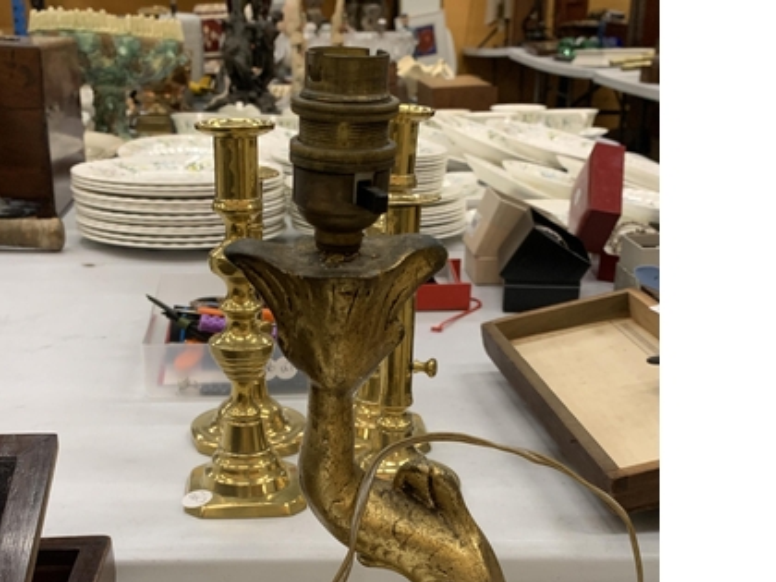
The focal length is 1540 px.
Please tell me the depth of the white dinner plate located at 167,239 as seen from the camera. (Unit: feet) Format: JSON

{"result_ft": 6.4}

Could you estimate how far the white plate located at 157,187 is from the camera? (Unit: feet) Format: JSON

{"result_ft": 6.3}

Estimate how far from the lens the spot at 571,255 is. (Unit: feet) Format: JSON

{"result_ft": 5.6}

